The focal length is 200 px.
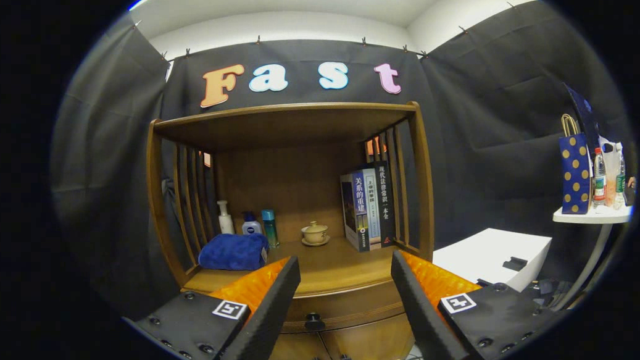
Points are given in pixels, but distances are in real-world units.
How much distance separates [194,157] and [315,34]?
1.34 m

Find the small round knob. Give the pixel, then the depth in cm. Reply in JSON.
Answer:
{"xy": [313, 321], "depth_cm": 32.2}

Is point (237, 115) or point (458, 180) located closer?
point (237, 115)

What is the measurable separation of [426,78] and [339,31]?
850mm

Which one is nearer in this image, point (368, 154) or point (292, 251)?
point (292, 251)

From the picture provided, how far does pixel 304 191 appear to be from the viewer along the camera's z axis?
74.6cm

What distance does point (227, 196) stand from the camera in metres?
0.71

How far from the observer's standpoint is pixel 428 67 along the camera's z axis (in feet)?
4.17

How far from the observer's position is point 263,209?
0.72m

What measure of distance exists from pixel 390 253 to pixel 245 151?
63.3cm

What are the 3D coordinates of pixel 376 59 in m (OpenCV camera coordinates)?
(0.385, -1.009, 1.182)

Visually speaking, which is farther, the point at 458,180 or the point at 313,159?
the point at 458,180

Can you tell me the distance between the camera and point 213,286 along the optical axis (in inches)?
14.10

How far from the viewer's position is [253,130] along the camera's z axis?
49.2cm

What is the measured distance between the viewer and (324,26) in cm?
115.9

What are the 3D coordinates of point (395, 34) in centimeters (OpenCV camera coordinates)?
(64.6, -154.6, 129.2)

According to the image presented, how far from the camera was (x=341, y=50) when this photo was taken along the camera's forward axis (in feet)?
3.67

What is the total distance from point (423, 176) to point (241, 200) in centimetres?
61.5

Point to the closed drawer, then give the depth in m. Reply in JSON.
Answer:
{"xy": [343, 307], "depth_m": 0.354}
